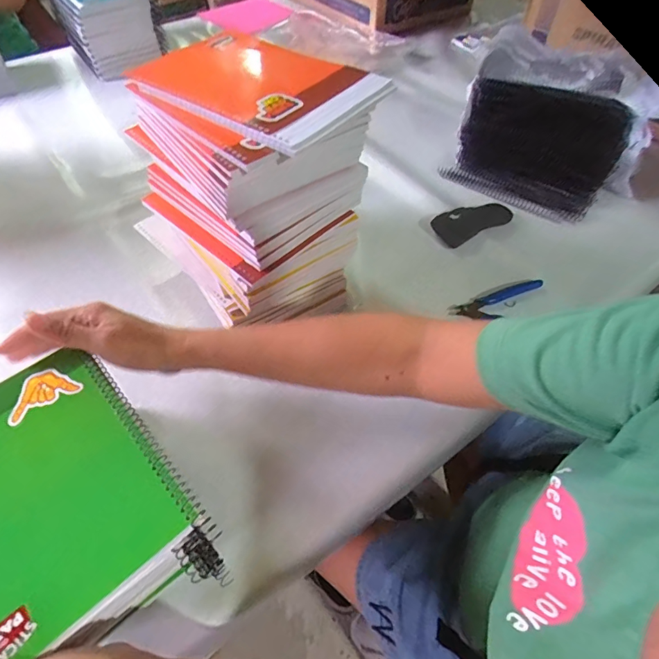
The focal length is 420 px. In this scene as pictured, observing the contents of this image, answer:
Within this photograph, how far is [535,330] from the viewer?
0.27m

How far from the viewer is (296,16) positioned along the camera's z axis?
1.07 meters

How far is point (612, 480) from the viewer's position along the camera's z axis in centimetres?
24.0

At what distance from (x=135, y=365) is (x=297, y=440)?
0.17 m

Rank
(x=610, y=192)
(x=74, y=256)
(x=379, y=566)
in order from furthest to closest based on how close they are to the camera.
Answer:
(x=610, y=192)
(x=74, y=256)
(x=379, y=566)

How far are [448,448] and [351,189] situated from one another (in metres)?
0.28

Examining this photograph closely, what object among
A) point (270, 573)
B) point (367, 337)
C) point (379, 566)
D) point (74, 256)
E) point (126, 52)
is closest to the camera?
point (367, 337)

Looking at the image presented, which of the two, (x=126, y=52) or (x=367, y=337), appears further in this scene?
(x=126, y=52)

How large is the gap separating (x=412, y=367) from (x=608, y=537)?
15.8cm

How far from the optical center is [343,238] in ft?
1.57

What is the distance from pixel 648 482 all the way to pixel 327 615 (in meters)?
1.01

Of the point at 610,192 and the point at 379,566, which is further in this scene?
the point at 610,192

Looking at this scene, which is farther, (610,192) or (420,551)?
(610,192)

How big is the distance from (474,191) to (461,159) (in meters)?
0.07

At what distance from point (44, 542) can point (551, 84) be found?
825 mm

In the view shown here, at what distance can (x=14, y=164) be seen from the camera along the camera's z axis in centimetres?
75.5

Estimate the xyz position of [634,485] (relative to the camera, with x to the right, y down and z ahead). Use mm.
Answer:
(163, 84, 226)

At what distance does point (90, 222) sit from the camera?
620mm

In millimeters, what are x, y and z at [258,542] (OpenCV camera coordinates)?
(-65, 194, 384)

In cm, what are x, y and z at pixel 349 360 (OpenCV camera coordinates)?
(1.6, 2.5, 34.9)

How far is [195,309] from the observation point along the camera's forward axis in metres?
0.55

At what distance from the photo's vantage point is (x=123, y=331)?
34.0 cm

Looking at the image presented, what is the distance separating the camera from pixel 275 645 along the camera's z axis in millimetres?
986
